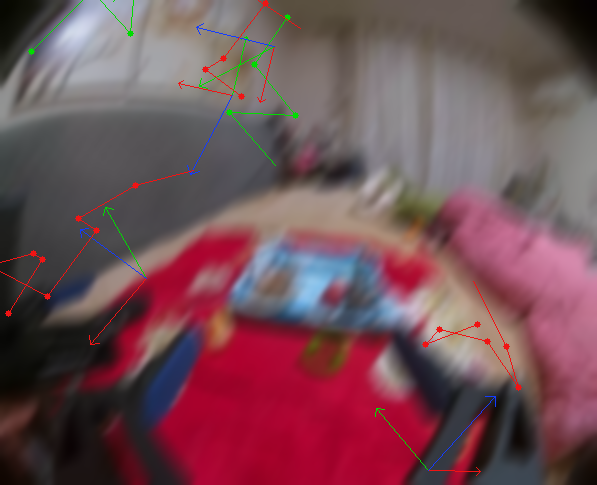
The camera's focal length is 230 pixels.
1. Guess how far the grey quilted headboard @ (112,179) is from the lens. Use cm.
55.5 cm
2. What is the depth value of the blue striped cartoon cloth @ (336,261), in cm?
60.1 cm
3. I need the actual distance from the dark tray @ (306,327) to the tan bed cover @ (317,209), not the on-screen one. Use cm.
85.6 cm
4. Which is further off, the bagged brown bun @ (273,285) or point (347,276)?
point (347,276)
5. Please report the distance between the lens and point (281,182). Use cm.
193.5 cm
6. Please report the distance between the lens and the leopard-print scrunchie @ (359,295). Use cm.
45.0 cm
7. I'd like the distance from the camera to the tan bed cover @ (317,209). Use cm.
117.5 cm
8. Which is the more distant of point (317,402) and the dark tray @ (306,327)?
the dark tray @ (306,327)
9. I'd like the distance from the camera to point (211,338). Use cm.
36.8 cm
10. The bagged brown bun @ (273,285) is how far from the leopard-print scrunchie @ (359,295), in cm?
18.1 cm
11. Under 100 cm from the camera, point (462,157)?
no
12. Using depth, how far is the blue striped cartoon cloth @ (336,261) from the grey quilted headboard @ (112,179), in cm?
78.3 cm
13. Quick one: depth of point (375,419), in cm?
25.2 cm
